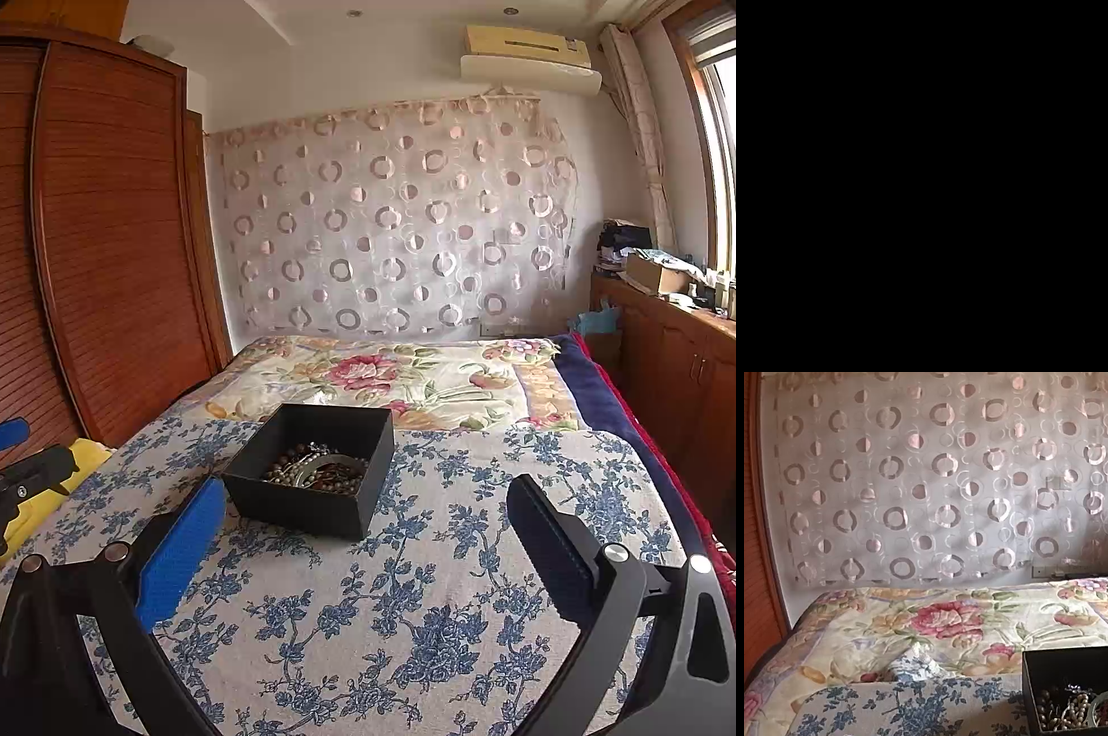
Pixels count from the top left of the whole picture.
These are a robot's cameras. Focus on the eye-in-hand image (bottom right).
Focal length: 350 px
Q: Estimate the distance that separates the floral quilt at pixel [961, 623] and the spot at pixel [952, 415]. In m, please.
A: 1.376 meters
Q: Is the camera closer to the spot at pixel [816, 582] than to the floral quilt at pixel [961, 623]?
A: no
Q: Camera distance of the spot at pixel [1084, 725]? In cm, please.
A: 26.3 centimeters
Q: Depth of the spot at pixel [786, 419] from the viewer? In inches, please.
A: 80.8 inches
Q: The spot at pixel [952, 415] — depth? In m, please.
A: 2.021 meters
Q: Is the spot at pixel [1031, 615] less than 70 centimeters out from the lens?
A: no
